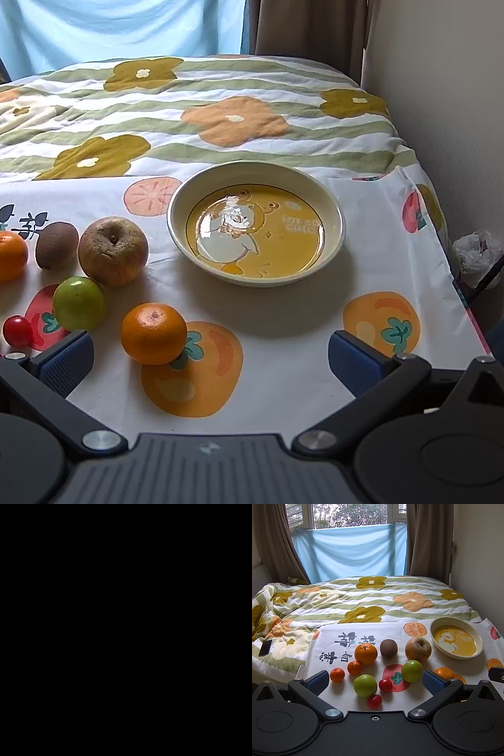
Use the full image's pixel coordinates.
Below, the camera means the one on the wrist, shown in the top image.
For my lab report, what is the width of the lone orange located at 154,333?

Just about 5.7 cm.

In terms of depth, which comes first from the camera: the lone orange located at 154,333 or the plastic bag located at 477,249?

The lone orange, it seems.

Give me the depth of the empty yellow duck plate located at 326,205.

The camera is 42.0 cm from the empty yellow duck plate located at 326,205.

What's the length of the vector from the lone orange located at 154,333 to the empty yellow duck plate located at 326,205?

25.5 cm

